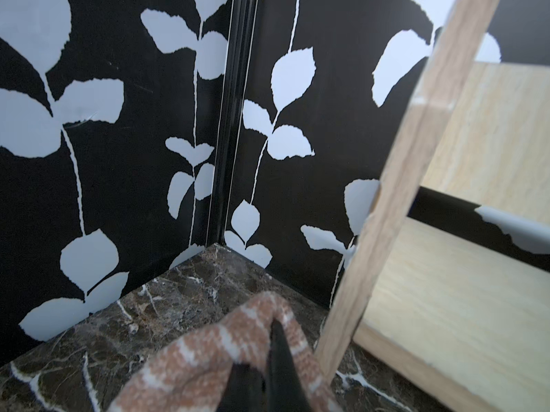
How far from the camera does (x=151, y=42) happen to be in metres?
0.30

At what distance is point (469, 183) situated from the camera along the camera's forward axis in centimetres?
16.3

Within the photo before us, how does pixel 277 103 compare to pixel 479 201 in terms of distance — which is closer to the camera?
pixel 479 201

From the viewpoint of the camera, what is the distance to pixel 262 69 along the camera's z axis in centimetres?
41.2

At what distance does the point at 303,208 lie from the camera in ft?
1.45

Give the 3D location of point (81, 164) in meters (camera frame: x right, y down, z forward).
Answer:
(-0.245, -0.049, 0.280)

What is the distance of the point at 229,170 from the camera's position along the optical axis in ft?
1.63

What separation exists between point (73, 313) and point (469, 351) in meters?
0.46

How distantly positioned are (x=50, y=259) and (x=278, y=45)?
17.65 inches

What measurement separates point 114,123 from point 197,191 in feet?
0.66

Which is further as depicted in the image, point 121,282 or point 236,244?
point 236,244

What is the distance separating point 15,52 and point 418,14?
44.6cm

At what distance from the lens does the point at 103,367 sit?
0.909 ft

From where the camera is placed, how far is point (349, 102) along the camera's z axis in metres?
0.36

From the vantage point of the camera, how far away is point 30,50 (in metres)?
0.21

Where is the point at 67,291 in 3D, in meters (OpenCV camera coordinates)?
(-0.298, 0.115, 0.320)

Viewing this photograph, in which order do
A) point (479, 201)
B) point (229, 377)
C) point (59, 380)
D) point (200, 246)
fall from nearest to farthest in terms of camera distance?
point (229, 377) → point (479, 201) → point (59, 380) → point (200, 246)
